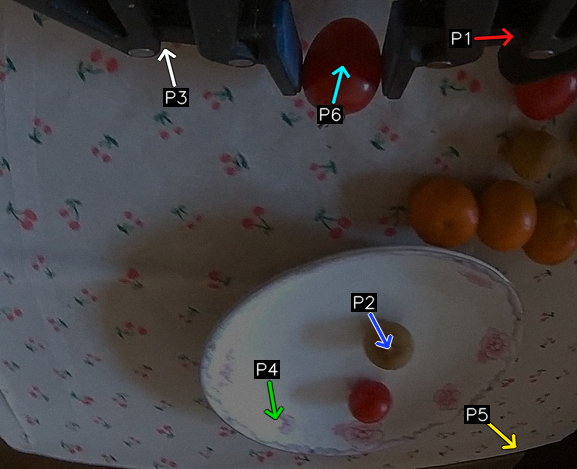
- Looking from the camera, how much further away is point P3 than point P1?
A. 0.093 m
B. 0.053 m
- A
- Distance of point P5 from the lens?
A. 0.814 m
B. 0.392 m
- B
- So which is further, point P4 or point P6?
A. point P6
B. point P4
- B
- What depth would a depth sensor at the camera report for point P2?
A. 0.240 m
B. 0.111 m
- A
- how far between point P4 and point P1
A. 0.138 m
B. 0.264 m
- B
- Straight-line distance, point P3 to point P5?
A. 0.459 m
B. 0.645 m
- A
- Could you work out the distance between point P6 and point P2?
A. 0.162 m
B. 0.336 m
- A
